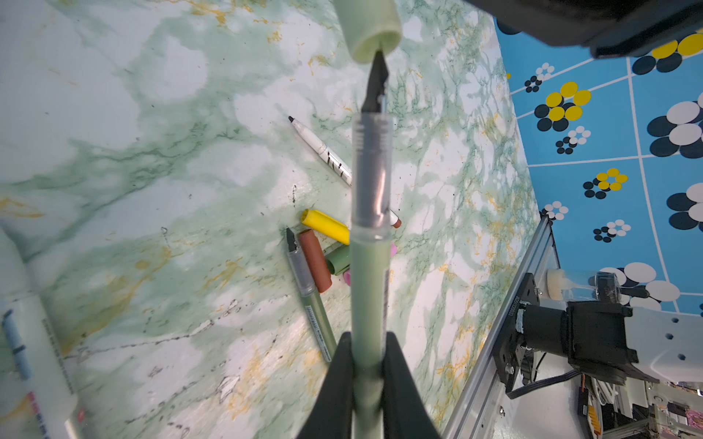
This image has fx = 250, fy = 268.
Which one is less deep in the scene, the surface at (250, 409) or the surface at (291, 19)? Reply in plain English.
I'd say the surface at (250, 409).
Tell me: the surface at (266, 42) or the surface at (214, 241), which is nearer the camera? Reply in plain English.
The surface at (214, 241) is the nearer one.
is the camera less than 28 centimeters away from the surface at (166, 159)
yes
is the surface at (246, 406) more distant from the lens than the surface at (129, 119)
yes
